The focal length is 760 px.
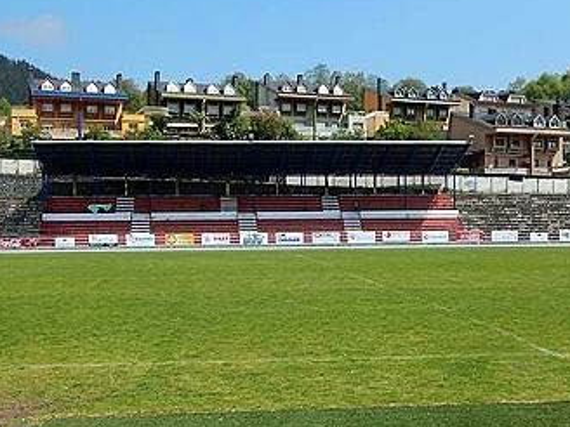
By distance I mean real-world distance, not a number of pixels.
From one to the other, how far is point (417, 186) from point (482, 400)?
53.4 metres

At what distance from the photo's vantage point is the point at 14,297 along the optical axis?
23.3m

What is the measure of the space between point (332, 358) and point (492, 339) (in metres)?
3.78

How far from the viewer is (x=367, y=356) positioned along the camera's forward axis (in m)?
13.9

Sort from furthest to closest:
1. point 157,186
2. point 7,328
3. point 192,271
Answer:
1. point 157,186
2. point 192,271
3. point 7,328

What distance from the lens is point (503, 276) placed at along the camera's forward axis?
92.7 ft

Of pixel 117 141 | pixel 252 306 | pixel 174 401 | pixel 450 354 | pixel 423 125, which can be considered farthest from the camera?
pixel 423 125

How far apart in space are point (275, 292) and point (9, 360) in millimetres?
10940

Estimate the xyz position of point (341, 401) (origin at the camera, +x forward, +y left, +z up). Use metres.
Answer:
(10.78, -0.80, -2.68)

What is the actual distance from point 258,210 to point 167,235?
24.9 ft

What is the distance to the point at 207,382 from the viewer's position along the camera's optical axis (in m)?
12.0

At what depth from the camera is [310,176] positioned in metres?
61.3

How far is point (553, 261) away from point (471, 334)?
21737 mm

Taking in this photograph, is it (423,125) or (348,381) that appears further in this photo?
(423,125)

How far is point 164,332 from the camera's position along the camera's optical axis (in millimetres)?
16729

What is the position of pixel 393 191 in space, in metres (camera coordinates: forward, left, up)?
(62.52, -8.89, 1.77)

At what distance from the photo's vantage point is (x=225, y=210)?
56896 mm

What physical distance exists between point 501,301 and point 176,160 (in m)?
36.7

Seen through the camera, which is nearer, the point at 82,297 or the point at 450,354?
the point at 450,354

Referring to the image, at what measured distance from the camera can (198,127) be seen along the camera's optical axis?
263ft

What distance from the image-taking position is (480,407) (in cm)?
1027

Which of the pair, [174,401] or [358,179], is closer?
[174,401]

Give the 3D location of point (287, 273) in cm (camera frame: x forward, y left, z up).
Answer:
(3037, -10, -239)
